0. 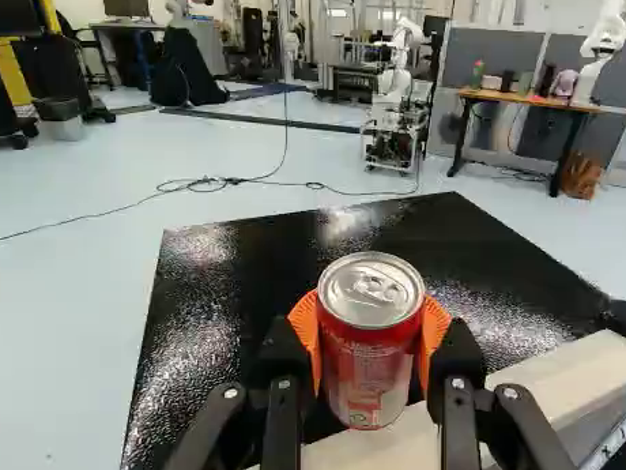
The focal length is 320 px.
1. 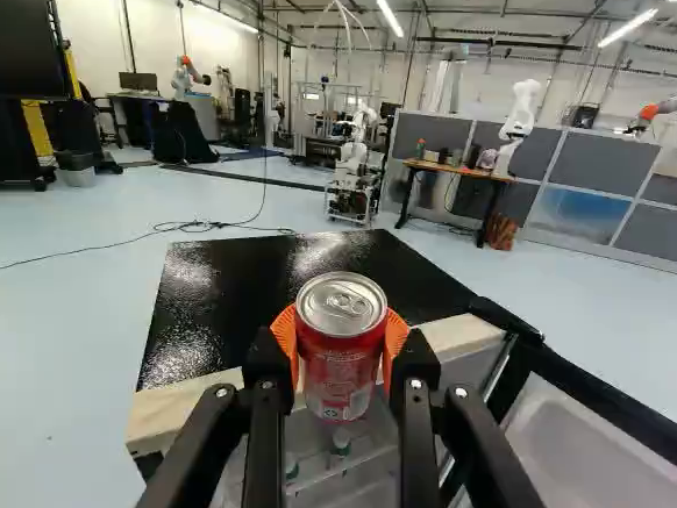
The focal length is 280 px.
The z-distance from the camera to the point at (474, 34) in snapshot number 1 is 6.41 m.
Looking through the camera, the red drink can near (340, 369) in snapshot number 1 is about 0.17 m away.
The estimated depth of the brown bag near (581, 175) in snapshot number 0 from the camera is 2.46 m.
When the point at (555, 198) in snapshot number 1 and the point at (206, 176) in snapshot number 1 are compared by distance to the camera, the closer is the point at (555, 198) in snapshot number 1.
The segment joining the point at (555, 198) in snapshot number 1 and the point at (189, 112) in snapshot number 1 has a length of 5.57 m.
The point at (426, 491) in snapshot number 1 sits 0.08 m from the camera.
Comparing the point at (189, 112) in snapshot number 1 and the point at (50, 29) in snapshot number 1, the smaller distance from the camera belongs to the point at (50, 29) in snapshot number 1.
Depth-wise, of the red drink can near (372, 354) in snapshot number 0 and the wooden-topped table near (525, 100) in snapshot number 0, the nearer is the red drink can.
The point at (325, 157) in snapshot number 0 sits 3.33 m from the camera.
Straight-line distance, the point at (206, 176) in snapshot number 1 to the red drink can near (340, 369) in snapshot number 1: 4.90 m.
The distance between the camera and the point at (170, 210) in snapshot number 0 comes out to 2.32 m.
